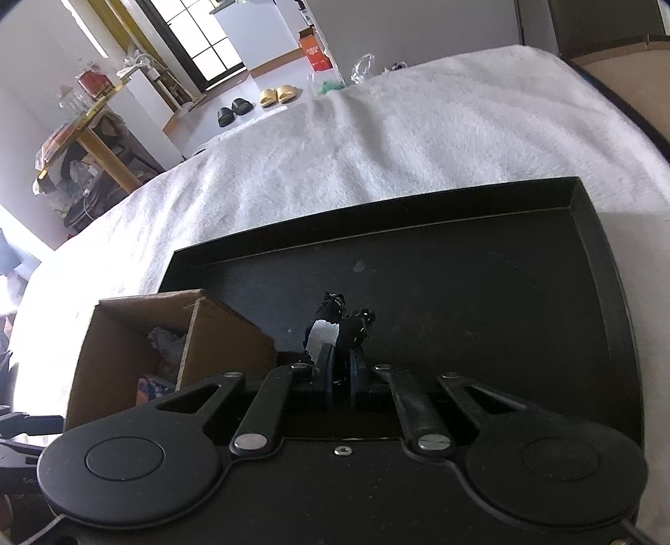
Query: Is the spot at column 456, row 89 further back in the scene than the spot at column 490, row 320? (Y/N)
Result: Y
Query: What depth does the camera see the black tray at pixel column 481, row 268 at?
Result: 0.202 metres, roughly.
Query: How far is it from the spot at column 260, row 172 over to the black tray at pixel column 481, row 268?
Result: It comes to 0.316 metres.
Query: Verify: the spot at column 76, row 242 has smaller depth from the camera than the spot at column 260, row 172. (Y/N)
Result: N
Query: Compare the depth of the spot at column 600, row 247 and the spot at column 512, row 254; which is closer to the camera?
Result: That's the spot at column 600, row 247.
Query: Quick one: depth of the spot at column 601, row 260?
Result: The depth is 0.151 metres.
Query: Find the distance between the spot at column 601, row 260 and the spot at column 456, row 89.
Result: Approximately 0.292 metres.
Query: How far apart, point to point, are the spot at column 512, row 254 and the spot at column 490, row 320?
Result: Looks like 0.052 metres.
